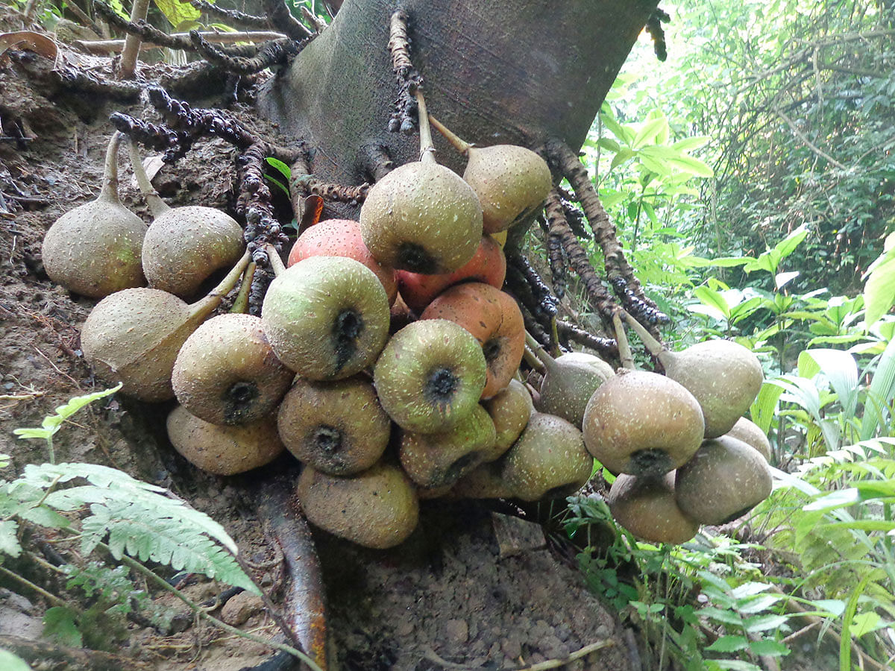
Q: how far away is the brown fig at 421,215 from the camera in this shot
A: 0.285 m.
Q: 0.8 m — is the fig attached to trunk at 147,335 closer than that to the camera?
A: Yes.
